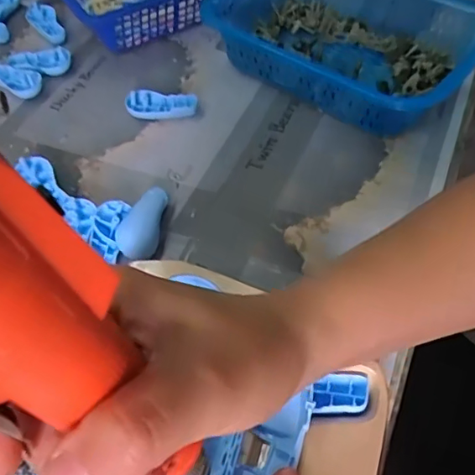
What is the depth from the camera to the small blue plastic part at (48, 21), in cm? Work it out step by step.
Edges: (29, 6), (65, 42)
True size across the view ≈ 6.1 cm
Size in pixels = √((65 - 29)² + (42 - 6)²) = 51 px
Focal length ≈ 520 px
Depth = focal length × true size / size in pixels = 520 × 6.1 / 51 = 62.2 cm
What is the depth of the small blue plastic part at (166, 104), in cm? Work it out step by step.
Edges: (125, 105), (198, 105)
True size across the view ≈ 7.3 cm
Size in pixels = 198 - 125 = 73 px
Depth = focal length × true size / size in pixels = 520 × 7.3 / 73 = 52.0 cm
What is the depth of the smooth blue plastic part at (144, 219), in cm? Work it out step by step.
Edges: (152, 187), (135, 260)
True size across the view ≈ 6.1 cm
Size in pixels = √((152 - 135)² + (260 - 187)²) = 75 px
Depth = focal length × true size / size in pixels = 520 × 6.1 / 75 = 42.3 cm
